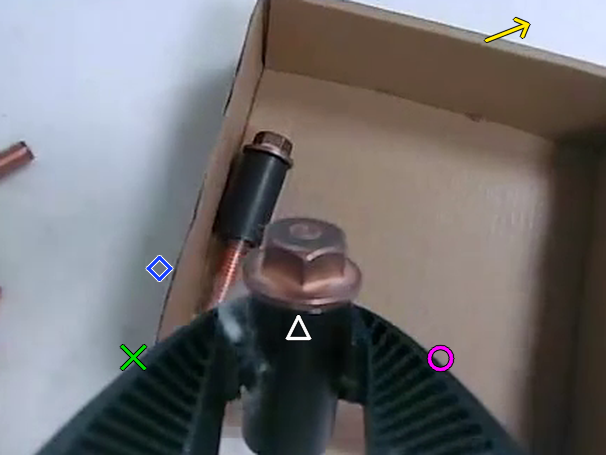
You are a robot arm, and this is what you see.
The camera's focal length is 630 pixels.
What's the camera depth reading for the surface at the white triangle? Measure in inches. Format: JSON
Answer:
{"answer_in": 4}
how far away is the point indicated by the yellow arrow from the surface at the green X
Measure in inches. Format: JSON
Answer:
{"answer_in": 9}
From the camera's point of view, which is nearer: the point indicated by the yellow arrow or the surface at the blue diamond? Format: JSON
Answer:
{"answer": "surface at the blue diamond"}
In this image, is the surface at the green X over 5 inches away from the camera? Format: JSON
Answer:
{"answer": true}
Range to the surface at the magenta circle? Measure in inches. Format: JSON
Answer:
{"answer_in": 9}
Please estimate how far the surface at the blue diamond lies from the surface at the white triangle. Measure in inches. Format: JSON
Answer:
{"answer_in": 6}
